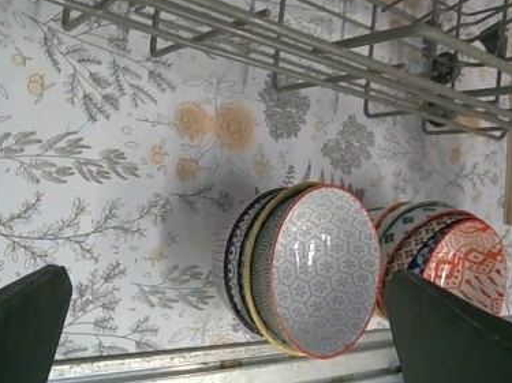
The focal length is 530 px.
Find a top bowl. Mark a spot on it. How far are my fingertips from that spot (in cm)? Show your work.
Where the fingertips would meet: at (224, 262), depth ≈ 14.9 cm
Top bowl: at (317, 247), depth ≈ 39.6 cm
Forward = object depth - fingertip depth = 39.6 - 14.9 = 24.7 cm
Right of the fingertips ≈ 6.3 cm
Down from the fingertips ≈ 2.0 cm
Total distance = √(forward² + right² + down²) = √(24.7² + 6.3² + 2.0²) = 25.6 cm
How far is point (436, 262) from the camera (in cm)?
41.2
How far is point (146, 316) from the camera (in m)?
0.401
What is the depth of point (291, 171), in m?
0.481
